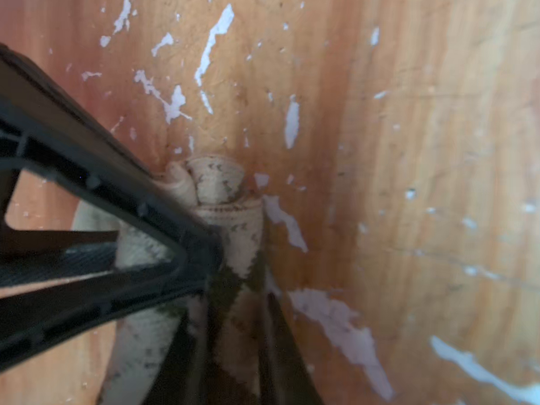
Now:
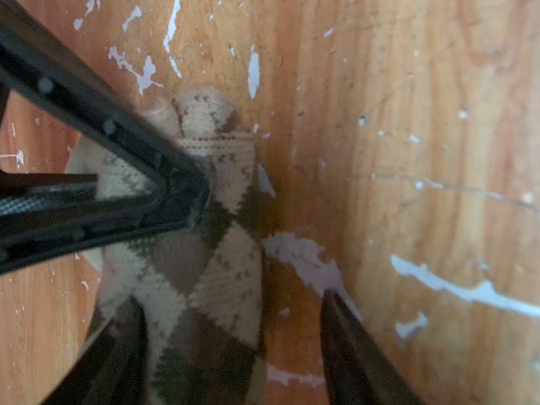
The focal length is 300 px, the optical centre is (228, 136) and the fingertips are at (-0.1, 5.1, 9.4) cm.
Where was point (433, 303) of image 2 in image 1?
[475, 393]
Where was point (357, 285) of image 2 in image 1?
[392, 358]
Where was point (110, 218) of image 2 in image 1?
[136, 289]
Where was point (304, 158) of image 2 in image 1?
[341, 219]
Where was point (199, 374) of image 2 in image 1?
out of view
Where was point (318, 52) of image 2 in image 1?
[366, 114]
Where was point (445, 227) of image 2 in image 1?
[497, 320]
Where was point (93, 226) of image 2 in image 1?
[120, 297]
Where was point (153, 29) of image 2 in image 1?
[185, 59]
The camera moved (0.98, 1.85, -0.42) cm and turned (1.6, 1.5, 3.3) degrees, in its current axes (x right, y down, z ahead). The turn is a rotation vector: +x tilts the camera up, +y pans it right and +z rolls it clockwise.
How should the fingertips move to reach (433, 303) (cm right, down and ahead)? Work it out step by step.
Match in image 1: (475, 393)
Lens distortion: small
Without the rotation = (475, 393) rotated by (-1.6, -1.5, -3.3) degrees = (482, 387)
Disparity in y = 387 - 303 = 84 px
Pixels from centre = 387 - 136 = 251 px
Depth = (focal length · move down - pixels from centre · move ahead) / disparity = (300 · 1.85 - 251 · (-0.42)) / 84 = (555 - (-105.42)) / 84 = 660.42 / 84 = 7.9 cm
Right of the camera ≈ 5.4 cm
Down from the camera ≈ 4.1 cm
From the fingertips = (right, down, depth) - fingertips = (5.4, 4.1, 7.9) - (-0.1, 5.1, 9.4) = (5.5, -1.0, -1.5) cm
Would closing now pinch that exact spot? no
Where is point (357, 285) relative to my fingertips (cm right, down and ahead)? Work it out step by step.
Match in image 1: (392, 358)
Lens distortion: small
Without the rotation = (392, 358) rotated by (-1.6, -1.5, -3.3) degrees = (398, 358)
Disparity in y = 358 - 285 = 73 px
Pixels from centre = 358 - 136 = 222 px
Depth = (focal length · move down - pixels from centre · move ahead) / disparity = (300 · 1.85 - 222 · (-0.42)) / 73 = (555 - (-93.24)) / 73 = 648.24 / 73 = 8.9 cm
Right of the camera ≈ 3.8 cm
Down from the camera ≈ 4.1 cm
From the fingertips = (right, down, depth) - fingertips = (3.8, 4.1, 8.9) - (-0.1, 5.1, 9.4) = (3.9, -1.0, -0.5) cm
Would closing now pinch that exact spot? maybe
